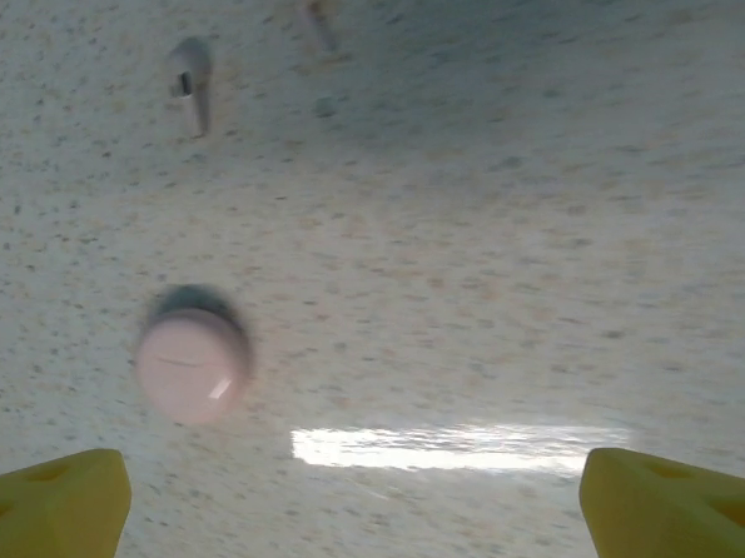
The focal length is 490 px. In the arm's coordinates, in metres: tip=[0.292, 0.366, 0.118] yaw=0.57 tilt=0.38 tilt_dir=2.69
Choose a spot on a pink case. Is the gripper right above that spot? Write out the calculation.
Pink case: pixel (192, 363)
Where the gripper would land: (406, 343)
Error right in the picture ≈ -0.083 m
Error up in the picture ≈ -0.007 m
Picture right, in the arm's axes = (cos(yaw), sin(yaw)) = (cos(0.57), sin(0.57)) = (0.842, 0.540)
Picture up, in the arm's axes = (-sin(yaw), cos(yaw)) = (-0.540, 0.842)
Move = error right * picture right + error up * picture up = -0.083 * (0.842, 0.540) + (-0.007) * (-0.540, 0.842) = (-0.066, -0.051) m
Target = tip + move = (0.292, 0.366) + (-0.066, -0.051) = (0.226, 0.315) m
Length of the move = sqrt((-0.066)^2 + (-0.051)^2) = 0.083 m
Lined up (within 0.02 m)? 0.083 >= 0.02, so no
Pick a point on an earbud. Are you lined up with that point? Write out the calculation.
Earbud: pixel (192, 81)
Where the gripper would land: (406, 343)
Error right in the picture ≈ -0.082 m
Error up in the picture ≈ 0.102 m
Picture right, in the arm's axes = (cos(yaw), sin(yaw)) = (cos(0.57), sin(0.57)) = (0.842, 0.540)
Picture up, in the arm's axes = (-sin(yaw), cos(yaw)) = (-0.540, 0.842)
Move = error right * picture right + error up * picture up = -0.082 * (0.842, 0.540) + 0.102 * (-0.540, 0.842) = (-0.124, 0.042) m
Target = tip + move = (0.292, 0.366) + (-0.124, 0.042) = (0.168, 0.408) m
Length of the move = sqrt((-0.124)^2 + 0.042^2) = 0.131 m
Lined up (within 0.02 m)? 0.131 >= 0.02, so no
